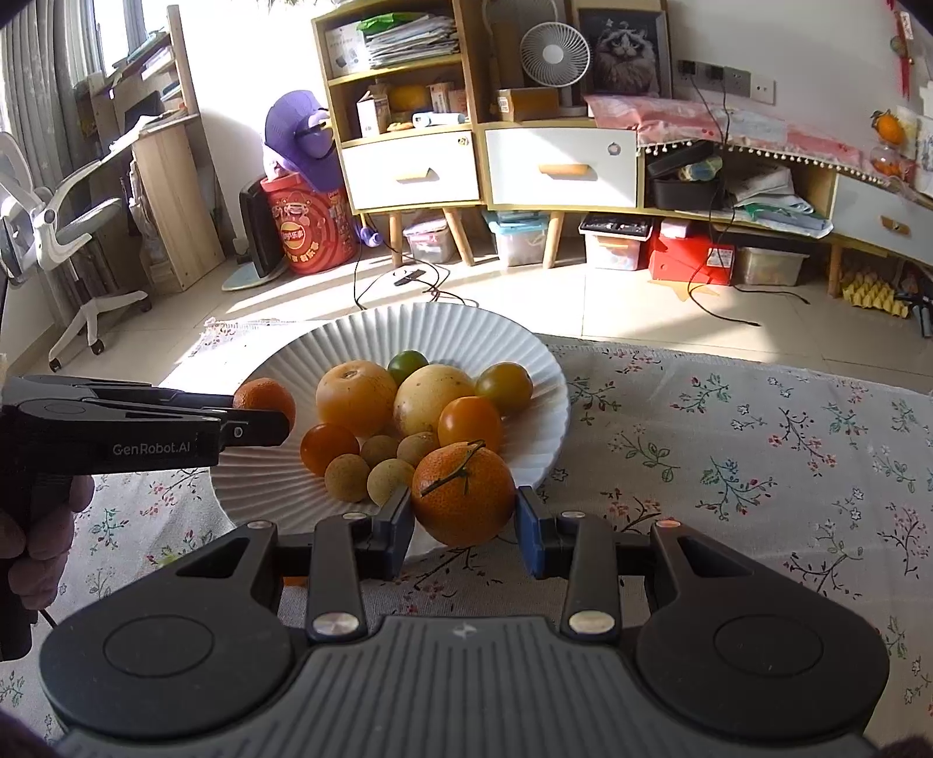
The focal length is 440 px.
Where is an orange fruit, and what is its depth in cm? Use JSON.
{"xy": [465, 511], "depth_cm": 12.3}
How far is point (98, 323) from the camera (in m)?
1.337
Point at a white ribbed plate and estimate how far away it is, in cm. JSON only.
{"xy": [257, 483], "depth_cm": 21.6}
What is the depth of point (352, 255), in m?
1.336
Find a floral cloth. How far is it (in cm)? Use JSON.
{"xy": [808, 472], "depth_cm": 19.9}
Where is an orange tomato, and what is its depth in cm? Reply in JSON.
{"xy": [325, 441], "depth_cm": 22.1}
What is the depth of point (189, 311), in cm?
130.6
